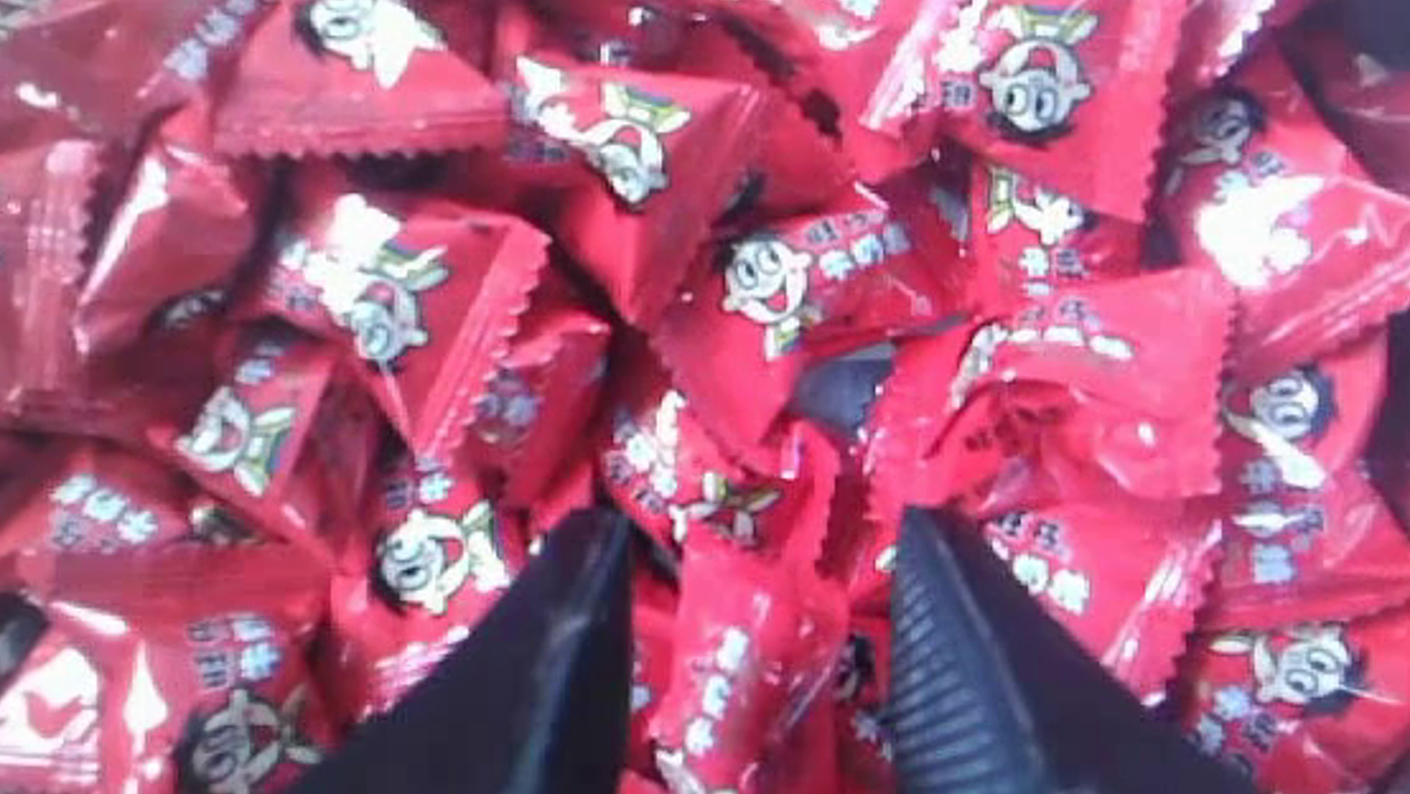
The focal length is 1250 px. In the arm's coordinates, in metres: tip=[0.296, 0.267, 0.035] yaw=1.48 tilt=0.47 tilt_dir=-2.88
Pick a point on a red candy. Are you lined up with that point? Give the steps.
Red candy: pixel (1324, 253)
Going straight down, the gripper lands at: (791, 562)
Offset right in the picture ≈ 0.060 m
Offset up in the picture ≈ 0.037 m
Picture right, in the arm's axes = (cos(yaw), sin(yaw)) = (cos(1.48), sin(1.48)) = (0.091, 0.996)
Picture up, in the arm's axes = (-sin(yaw), cos(yaw)) = (-0.996, 0.091)
Move = offset right × picture right + offset up × picture up = 0.060 × (0.091, 0.996) + 0.037 × (-0.996, 0.091) = (-0.031, 0.063) m
New position = tip + move = (0.296, 0.267) + (-0.031, 0.063) = (0.265, 0.330) m
Distance to move = √((-0.031)² + 0.063²) = 0.070 m
Lined up (within 0.02 m)? 0.070 ≥ 0.02, so no
